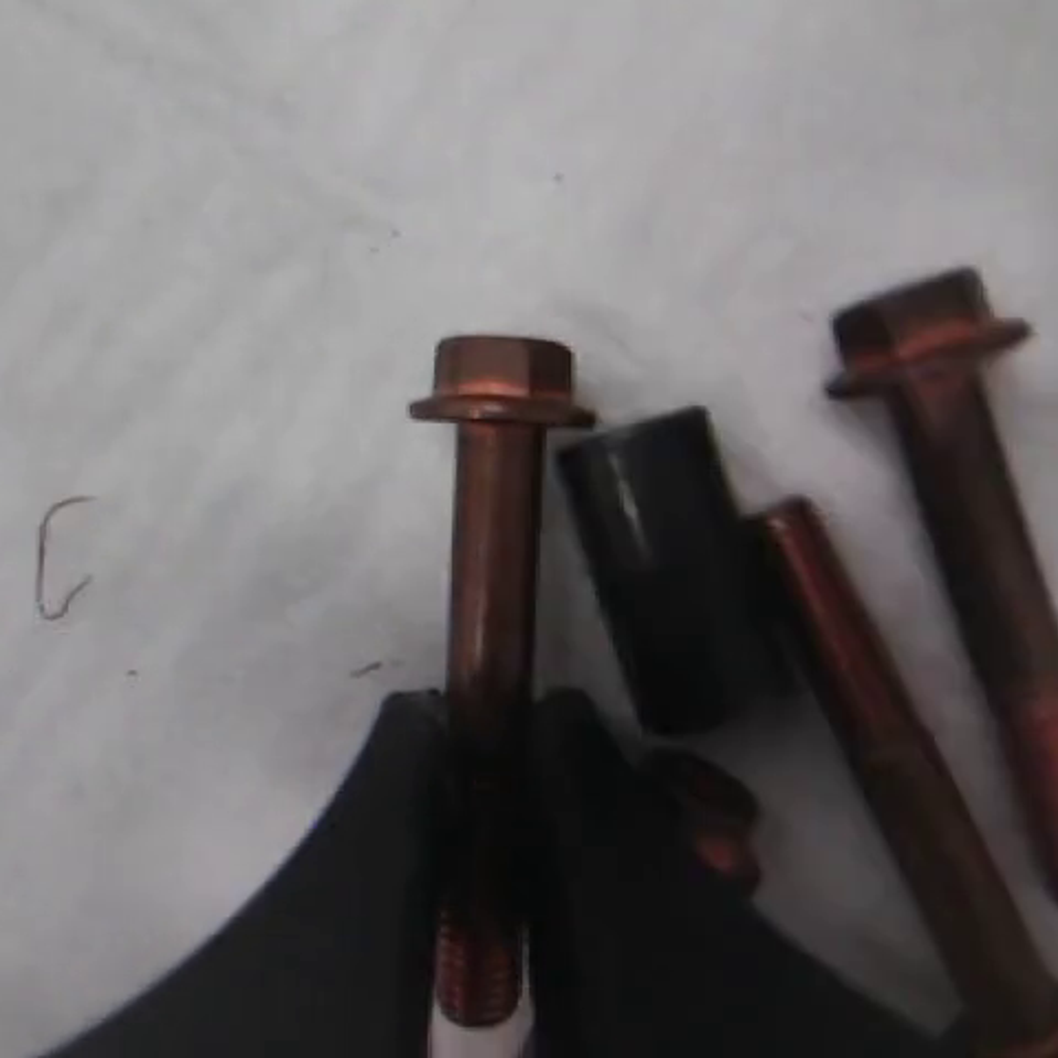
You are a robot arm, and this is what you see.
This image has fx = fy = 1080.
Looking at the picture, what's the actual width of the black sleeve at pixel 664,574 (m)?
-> 0.017 m
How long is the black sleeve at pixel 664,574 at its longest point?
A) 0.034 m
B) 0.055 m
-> A
